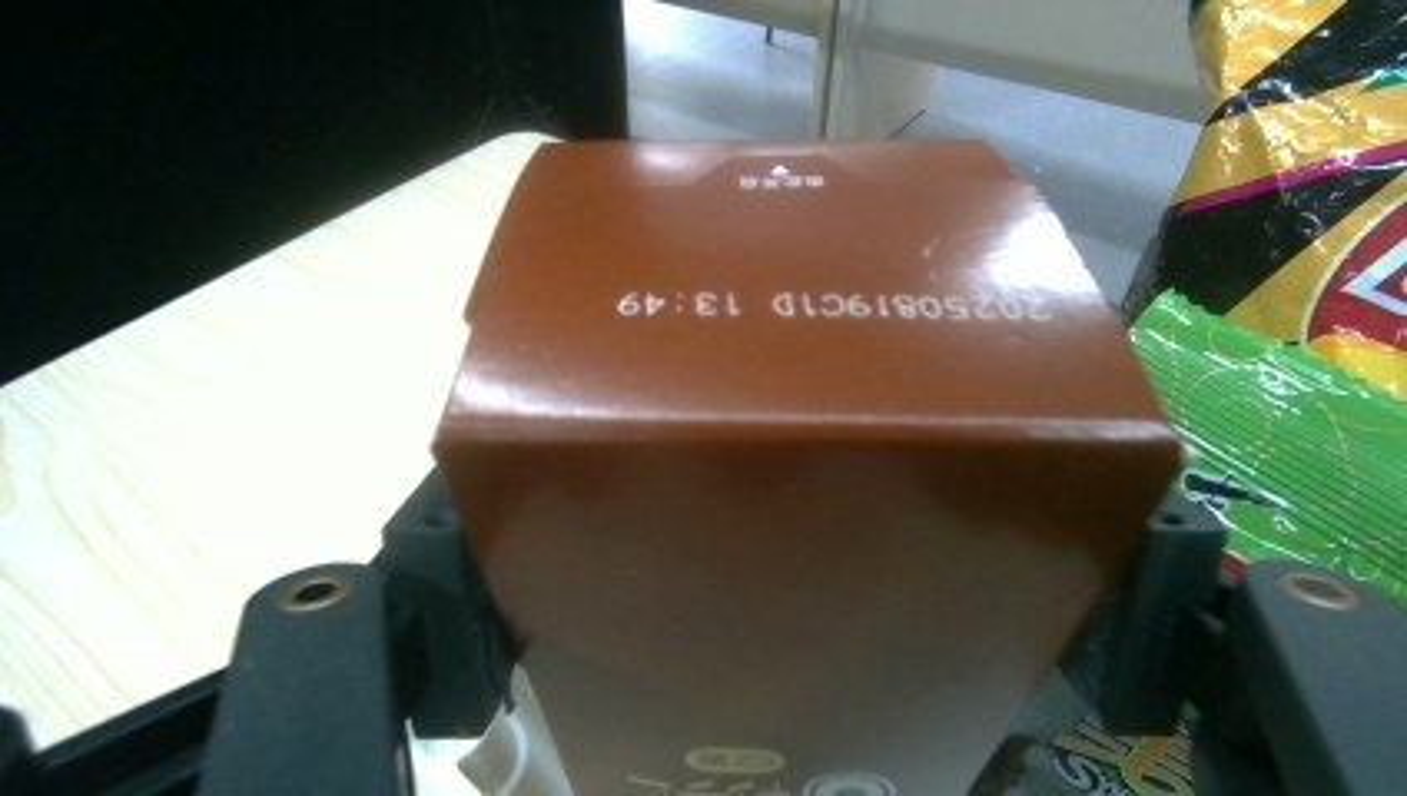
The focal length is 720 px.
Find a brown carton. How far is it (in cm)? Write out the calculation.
Location: (798, 449)
Endpoints: (439, 469), (1176, 469)
Size in pixels = 1176 - 439 = 737 px
Real size ≈ 5.8 cm
Distance from the camera = focal length × real size / size in pixels = 720 × 5.8 / 737 = 5.7 cm
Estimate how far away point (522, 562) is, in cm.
6.5
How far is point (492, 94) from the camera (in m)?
1.359
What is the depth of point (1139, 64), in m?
1.253
